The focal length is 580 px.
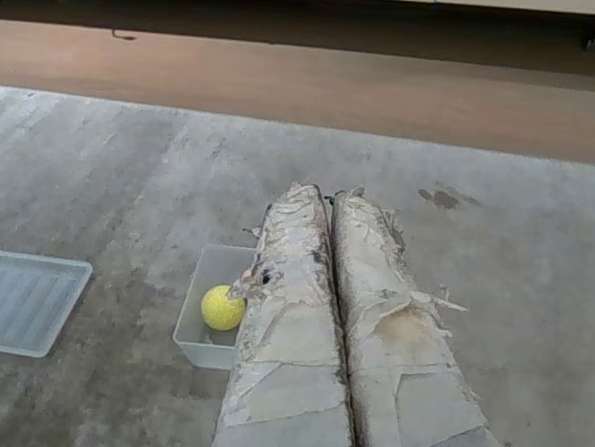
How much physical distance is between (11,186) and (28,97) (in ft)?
1.046

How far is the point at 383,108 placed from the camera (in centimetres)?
123.0

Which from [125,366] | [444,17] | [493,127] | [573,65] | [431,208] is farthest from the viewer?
[444,17]

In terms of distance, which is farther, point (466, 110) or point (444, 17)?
point (444, 17)

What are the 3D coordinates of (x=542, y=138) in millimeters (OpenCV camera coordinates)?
(473, -163, 1137)

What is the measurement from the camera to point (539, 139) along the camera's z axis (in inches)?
44.76

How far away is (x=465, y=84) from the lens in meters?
1.275

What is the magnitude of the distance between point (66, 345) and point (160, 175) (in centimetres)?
39.1

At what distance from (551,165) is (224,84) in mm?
719

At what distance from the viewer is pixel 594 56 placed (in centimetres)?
132.4

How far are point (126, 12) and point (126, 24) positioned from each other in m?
0.074

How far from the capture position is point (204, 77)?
135.9 centimetres

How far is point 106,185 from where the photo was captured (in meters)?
1.101

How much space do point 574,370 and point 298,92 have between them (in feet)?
2.611

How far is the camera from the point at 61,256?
0.980m

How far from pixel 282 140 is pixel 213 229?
269mm

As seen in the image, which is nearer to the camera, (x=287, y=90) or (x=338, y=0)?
(x=287, y=90)

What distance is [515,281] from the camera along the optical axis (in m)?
0.899

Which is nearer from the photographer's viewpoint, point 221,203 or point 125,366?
point 125,366

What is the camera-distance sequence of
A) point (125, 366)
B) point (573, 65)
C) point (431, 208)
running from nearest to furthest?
1. point (125, 366)
2. point (431, 208)
3. point (573, 65)

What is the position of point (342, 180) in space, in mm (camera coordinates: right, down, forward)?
(81, -77, 1069)

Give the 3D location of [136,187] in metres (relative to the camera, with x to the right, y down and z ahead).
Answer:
(-0.310, -0.067, 1.092)

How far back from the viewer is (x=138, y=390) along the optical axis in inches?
31.39
